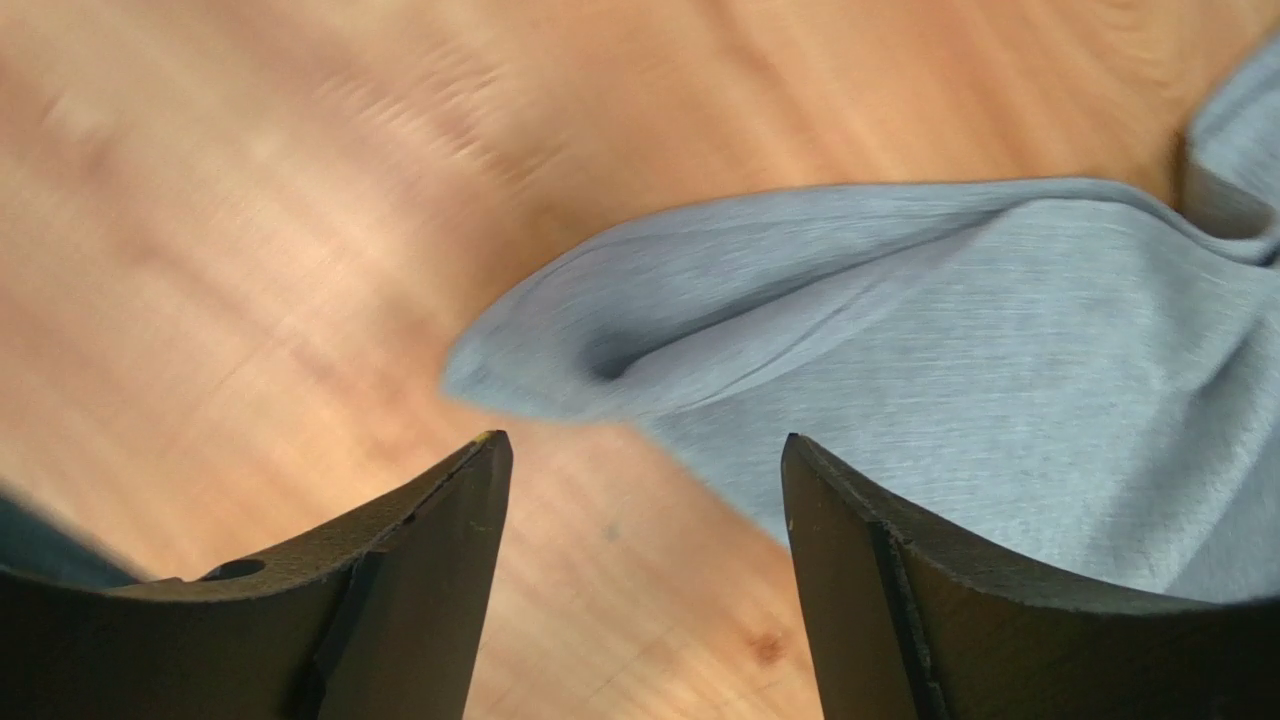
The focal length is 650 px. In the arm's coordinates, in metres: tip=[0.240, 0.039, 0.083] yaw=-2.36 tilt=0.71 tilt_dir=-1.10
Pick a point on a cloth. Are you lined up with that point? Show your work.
Cloth: at (1006, 336)
Where the gripper would land if it went straight down: (593, 380)
Offset right in the image ≈ 0.164 m
Offset up in the image ≈ 0.011 m
Image right, in the arm's axes = (cos(yaw), sin(yaw)) = (cos(-2.36), sin(-2.36)) = (-0.710, -0.704)
Image up, in the arm's axes = (-sin(yaw), cos(yaw)) = (0.704, -0.710)
Move = offset right × image right + offset up × image up = 0.164 × (-0.710, -0.704) + 0.011 × (0.704, -0.710) = (-0.109, -0.123) m
New position = tip + move = (0.240, 0.039) + (-0.109, -0.123) = (0.131, -0.084) m
Length of the move = √((-0.109)² + (-0.123)²) = 0.164 m
Lined up (within 0.02 m)? 0.164 ≥ 0.02, so no
